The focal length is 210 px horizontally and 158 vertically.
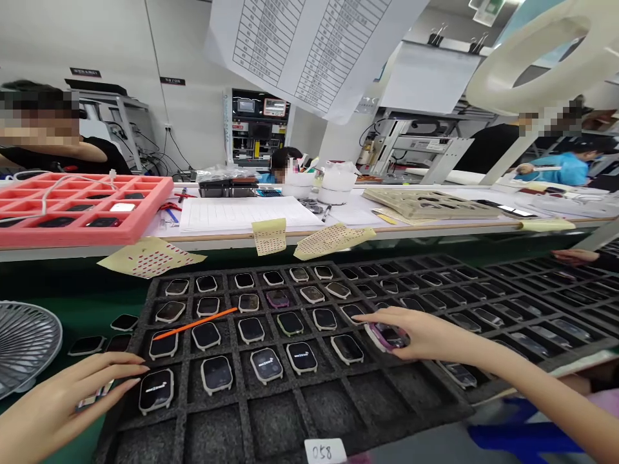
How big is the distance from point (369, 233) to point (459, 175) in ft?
3.778

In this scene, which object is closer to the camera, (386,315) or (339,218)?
(386,315)

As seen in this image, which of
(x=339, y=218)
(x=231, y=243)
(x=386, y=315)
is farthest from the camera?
(x=339, y=218)

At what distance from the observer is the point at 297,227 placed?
1.498 feet

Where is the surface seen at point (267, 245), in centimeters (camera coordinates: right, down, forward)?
(-8.9, 3.8, 42.2)

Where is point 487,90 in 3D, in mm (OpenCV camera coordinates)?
(229, -249, 336)

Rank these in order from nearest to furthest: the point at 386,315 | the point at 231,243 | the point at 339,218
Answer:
the point at 386,315 → the point at 231,243 → the point at 339,218

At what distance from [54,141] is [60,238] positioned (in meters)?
0.862

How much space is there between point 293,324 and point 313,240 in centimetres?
22.3

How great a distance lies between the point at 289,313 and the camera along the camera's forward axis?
0.387 m

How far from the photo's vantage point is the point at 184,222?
36.9 cm

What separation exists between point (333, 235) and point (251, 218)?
0.619ft

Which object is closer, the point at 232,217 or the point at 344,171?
the point at 232,217

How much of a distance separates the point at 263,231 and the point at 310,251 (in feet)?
0.491

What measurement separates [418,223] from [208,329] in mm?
571

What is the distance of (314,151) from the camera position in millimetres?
3273

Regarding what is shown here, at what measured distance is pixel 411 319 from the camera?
1.046ft

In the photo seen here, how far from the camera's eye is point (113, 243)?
0.866 ft

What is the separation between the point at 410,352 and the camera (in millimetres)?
316

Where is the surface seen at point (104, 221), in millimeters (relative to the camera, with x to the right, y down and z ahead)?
(-336, -23, 272)

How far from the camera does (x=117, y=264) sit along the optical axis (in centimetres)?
31.7

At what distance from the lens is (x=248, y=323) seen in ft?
1.134

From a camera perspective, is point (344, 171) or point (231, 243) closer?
point (231, 243)
